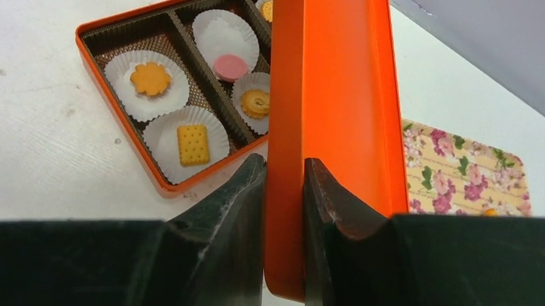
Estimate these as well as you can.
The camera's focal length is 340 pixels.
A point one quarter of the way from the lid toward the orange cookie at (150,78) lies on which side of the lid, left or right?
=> Left.
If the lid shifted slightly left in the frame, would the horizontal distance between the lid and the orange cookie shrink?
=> Yes.
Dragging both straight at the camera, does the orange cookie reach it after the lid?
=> Yes.
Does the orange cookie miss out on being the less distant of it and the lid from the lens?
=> Yes.
